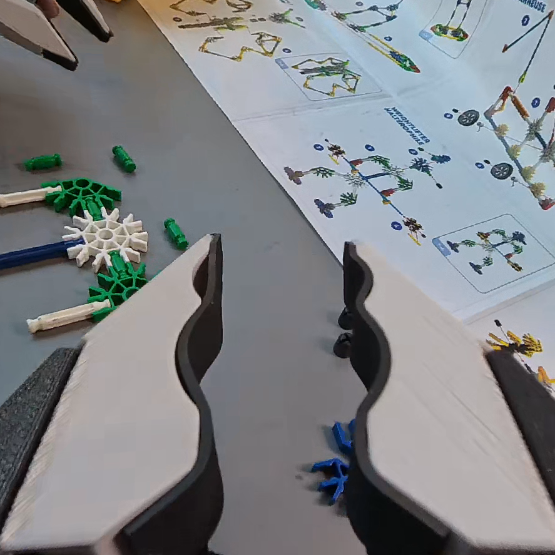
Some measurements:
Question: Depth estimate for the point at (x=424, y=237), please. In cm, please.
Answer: 30.1 cm

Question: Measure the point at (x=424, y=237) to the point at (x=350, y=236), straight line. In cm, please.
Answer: 4.9 cm

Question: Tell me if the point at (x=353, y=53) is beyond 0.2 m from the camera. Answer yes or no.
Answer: yes

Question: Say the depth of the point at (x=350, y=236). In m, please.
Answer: 0.287 m

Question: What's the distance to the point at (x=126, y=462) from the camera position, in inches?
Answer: 2.8 in

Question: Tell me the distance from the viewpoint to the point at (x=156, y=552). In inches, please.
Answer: 2.6 in

